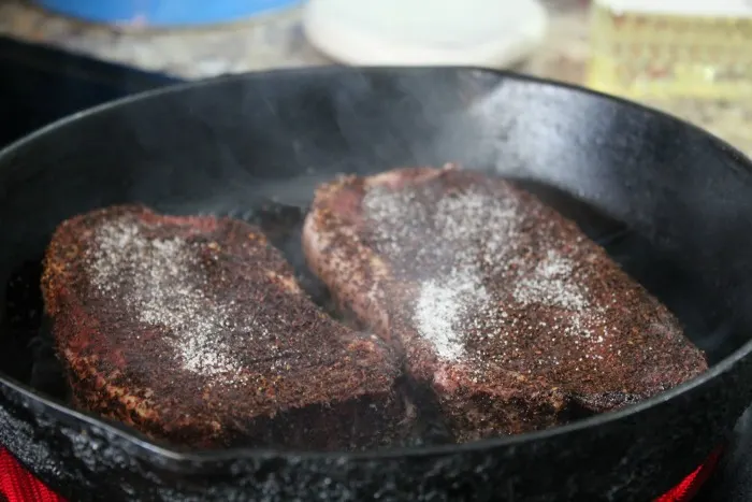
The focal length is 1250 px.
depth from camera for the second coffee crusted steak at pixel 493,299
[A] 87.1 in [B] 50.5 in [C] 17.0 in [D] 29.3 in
[C] 17.0 in
